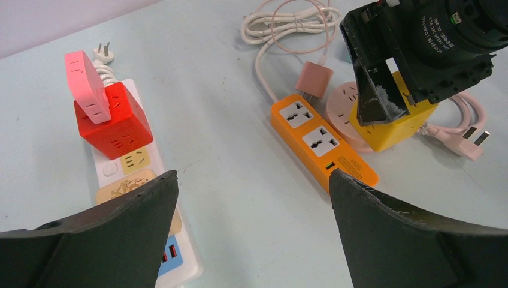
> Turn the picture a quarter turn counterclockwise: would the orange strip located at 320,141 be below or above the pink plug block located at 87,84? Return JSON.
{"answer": "above"}
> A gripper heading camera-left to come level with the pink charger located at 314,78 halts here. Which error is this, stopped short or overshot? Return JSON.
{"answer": "overshot"}
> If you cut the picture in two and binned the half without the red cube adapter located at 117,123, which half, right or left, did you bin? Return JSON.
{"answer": "right"}
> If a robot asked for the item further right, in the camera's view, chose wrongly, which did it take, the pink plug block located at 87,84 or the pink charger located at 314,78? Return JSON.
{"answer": "the pink plug block"}
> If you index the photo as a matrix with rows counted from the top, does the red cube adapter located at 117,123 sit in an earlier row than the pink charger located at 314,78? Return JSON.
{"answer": "no"}
